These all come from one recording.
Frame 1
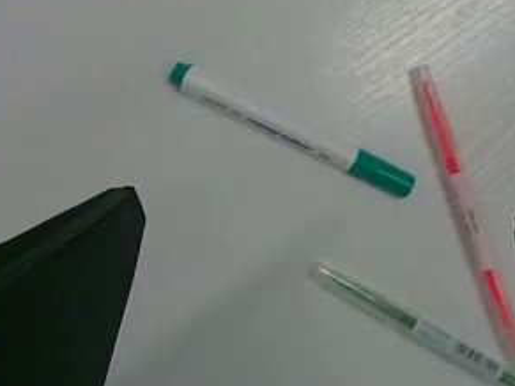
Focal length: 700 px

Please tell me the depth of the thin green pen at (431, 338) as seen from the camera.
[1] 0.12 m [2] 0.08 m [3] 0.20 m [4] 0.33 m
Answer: 4
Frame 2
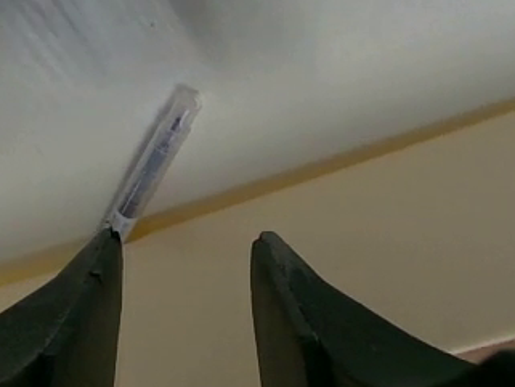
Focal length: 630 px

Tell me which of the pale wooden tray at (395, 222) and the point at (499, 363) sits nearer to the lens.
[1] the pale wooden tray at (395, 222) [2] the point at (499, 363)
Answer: 2
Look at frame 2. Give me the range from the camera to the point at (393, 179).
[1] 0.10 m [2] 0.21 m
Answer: 2
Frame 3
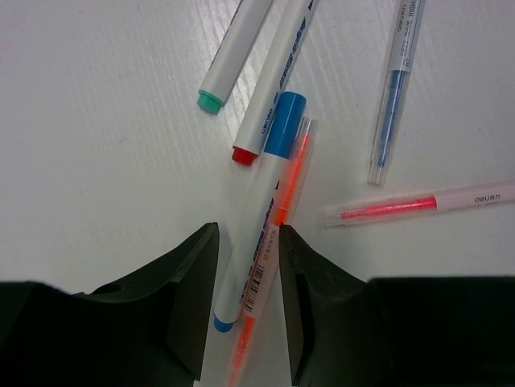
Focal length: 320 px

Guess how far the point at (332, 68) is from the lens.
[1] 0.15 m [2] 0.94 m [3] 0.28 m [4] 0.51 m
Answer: 1
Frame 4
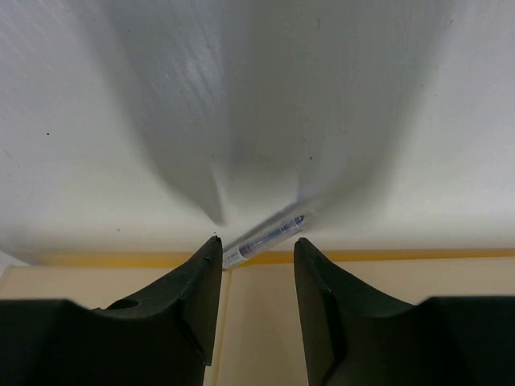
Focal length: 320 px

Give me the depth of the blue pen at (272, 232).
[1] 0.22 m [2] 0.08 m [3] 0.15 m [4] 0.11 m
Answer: 3
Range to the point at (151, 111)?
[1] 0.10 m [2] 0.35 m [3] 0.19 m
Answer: 1
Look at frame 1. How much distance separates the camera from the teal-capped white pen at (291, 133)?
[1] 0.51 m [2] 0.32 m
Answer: 2
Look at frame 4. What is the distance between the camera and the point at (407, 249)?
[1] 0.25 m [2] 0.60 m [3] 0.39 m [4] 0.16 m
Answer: 4
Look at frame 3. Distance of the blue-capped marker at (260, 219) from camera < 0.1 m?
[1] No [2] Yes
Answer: 1
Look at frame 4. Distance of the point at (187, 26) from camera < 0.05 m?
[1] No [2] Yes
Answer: 1
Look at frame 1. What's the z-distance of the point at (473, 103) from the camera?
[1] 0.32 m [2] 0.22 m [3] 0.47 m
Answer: 1
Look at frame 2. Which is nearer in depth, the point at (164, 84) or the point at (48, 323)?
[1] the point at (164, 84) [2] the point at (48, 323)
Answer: 2
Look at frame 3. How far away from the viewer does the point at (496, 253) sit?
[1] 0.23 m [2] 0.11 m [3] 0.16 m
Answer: 3
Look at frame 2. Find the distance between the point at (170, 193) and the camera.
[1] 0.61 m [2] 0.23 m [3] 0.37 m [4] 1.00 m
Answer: 2
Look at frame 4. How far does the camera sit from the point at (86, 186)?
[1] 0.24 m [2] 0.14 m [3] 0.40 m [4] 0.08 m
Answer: 2
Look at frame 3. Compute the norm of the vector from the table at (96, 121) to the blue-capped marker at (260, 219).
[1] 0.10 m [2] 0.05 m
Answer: 1
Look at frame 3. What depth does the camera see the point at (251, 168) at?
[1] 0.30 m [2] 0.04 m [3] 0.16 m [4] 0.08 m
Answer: 3
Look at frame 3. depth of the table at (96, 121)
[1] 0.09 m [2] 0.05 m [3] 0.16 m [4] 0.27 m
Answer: 3
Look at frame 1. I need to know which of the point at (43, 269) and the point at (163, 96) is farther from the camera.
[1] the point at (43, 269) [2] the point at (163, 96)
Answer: 2
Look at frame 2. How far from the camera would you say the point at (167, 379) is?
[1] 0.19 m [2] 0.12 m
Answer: 1
